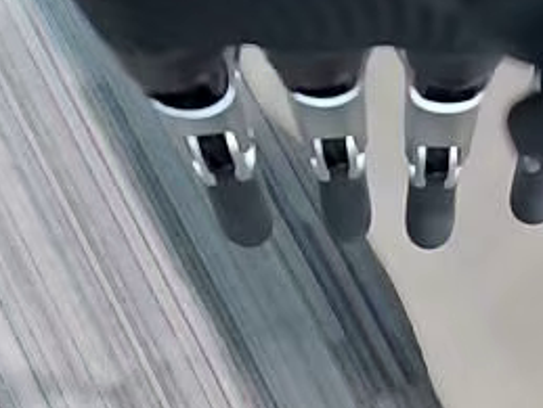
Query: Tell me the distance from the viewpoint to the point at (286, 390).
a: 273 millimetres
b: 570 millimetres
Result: b
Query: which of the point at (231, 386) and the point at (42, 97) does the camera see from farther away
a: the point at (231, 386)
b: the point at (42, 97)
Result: b
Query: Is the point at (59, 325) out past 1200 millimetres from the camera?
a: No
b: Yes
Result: a
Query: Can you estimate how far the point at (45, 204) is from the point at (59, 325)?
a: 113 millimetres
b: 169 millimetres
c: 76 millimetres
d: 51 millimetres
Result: a
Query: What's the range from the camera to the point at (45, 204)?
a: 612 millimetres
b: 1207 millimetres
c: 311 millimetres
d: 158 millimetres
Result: a
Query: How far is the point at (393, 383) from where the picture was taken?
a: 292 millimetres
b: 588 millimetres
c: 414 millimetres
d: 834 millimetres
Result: b
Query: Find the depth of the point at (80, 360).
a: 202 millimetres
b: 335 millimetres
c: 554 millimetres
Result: c
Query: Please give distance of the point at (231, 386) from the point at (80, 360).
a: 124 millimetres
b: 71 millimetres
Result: a
